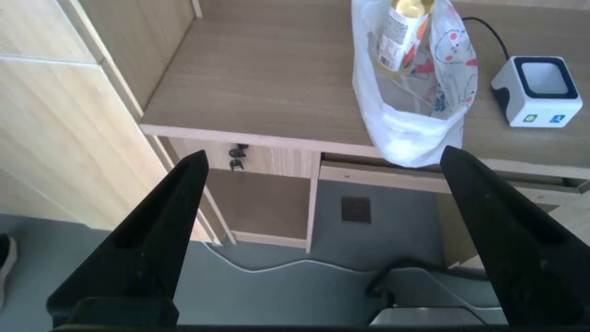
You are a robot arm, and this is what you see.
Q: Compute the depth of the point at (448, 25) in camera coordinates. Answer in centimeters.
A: It's 54.9 cm away.
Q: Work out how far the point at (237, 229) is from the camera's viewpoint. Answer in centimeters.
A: It's 103.4 cm away.
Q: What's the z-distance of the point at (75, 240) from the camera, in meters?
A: Roughly 1.170 m.
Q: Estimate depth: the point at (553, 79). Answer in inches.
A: About 19.8 in.
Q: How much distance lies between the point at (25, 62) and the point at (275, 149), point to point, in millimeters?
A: It comes to 397 mm.
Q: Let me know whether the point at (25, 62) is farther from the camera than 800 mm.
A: Nope
